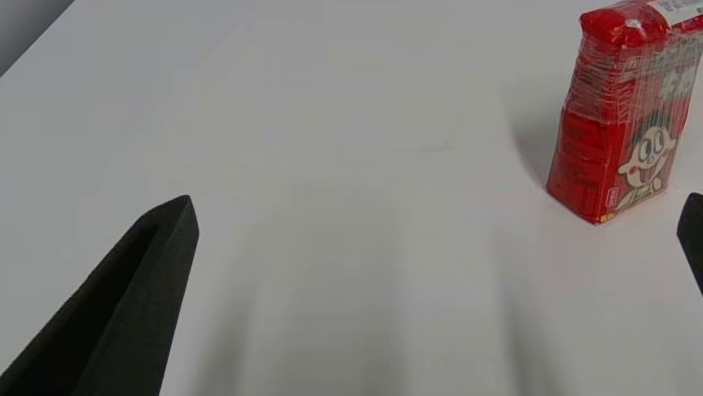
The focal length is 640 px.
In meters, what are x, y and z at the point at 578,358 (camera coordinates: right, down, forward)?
(0.080, 0.056, 0.216)

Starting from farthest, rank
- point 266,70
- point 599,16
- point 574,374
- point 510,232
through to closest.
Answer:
point 266,70 → point 510,232 → point 599,16 → point 574,374

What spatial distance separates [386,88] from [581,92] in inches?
5.91

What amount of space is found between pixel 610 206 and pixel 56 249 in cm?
24.1

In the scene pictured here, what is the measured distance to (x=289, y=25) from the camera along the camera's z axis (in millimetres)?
461

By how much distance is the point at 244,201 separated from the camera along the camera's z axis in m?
0.304

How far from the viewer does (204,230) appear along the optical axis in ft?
0.952

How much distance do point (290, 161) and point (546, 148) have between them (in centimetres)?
12.9

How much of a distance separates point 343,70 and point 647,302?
23.7cm

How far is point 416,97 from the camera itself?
0.370 meters

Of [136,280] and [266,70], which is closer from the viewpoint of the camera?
[136,280]

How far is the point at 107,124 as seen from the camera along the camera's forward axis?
1.212 ft

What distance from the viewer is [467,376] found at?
8.47 inches

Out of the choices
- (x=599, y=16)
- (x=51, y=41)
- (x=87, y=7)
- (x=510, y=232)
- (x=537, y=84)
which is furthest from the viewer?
(x=87, y=7)

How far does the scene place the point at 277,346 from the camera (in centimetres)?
23.3

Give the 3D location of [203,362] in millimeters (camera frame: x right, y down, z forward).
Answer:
(-53, 59, 231)

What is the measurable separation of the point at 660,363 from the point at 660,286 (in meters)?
0.039

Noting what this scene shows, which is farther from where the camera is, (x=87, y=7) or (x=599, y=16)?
(x=87, y=7)

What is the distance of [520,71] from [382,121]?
9.8 cm

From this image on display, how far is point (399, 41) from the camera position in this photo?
0.429m

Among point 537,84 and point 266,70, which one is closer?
point 537,84

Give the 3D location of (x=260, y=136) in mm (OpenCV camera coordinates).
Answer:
(-48, -32, 348)

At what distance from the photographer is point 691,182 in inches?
11.37
